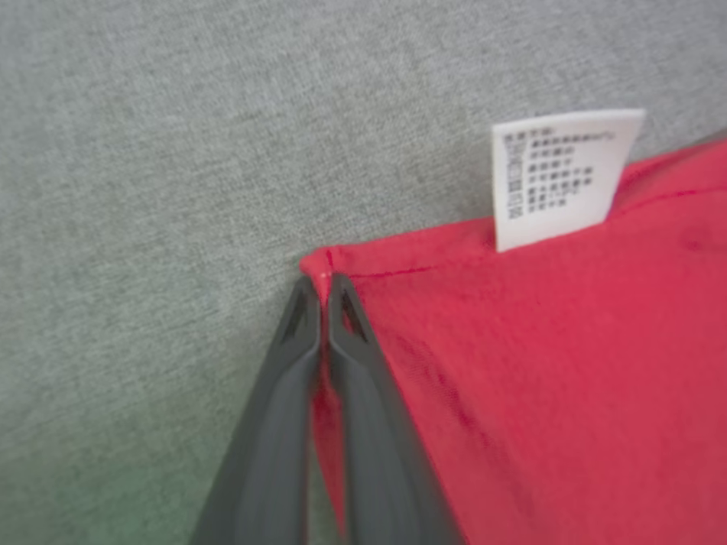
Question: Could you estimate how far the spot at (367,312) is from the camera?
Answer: around 9.4cm

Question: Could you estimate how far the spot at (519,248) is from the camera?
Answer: around 10.3cm

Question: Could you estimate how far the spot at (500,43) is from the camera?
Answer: around 10.4cm

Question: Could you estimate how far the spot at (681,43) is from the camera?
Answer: around 11.3cm

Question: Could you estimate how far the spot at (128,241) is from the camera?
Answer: around 8.6cm

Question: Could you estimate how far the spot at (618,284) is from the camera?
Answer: around 10.5cm

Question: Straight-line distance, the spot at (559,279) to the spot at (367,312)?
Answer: around 5.2cm

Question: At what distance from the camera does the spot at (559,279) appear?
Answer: around 10.3cm

